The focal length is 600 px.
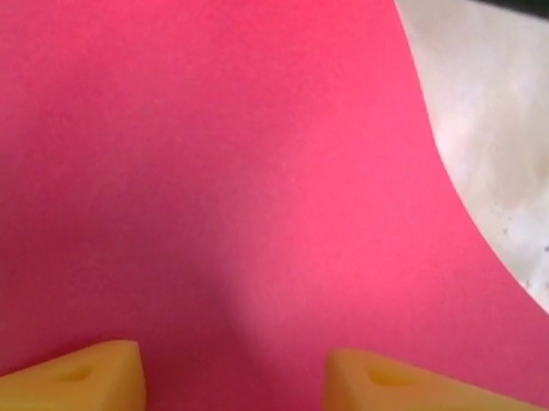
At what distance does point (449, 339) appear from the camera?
0.444 ft

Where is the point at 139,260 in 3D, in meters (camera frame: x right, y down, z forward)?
(-0.022, 0.009, 0.095)

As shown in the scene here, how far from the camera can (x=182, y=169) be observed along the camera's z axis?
0.10 m

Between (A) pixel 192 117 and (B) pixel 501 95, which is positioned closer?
(A) pixel 192 117

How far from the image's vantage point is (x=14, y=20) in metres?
0.08

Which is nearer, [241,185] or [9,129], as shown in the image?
[9,129]

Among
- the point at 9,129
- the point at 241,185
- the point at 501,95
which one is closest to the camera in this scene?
the point at 9,129

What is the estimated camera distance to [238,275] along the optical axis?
105mm

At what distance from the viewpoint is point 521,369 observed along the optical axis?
14.9cm

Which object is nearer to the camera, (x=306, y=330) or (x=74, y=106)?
(x=74, y=106)

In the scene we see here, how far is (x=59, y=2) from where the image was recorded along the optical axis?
83 mm

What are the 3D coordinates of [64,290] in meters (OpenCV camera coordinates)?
(-0.032, 0.013, 0.089)

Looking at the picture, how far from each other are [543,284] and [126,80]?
4.43 inches

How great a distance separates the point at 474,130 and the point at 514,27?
0.03 m

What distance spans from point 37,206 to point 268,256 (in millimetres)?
42

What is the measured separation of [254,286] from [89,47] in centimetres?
5.0

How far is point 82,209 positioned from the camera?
0.291 ft

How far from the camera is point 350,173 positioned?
0.12m

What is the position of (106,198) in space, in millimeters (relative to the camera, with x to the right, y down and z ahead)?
(-26, -1, 91)

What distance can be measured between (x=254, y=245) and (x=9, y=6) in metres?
0.06

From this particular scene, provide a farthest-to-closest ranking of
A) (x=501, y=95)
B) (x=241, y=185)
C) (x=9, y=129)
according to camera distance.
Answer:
(x=501, y=95)
(x=241, y=185)
(x=9, y=129)

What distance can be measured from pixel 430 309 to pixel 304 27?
0.215 feet

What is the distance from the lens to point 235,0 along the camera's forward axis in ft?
0.32
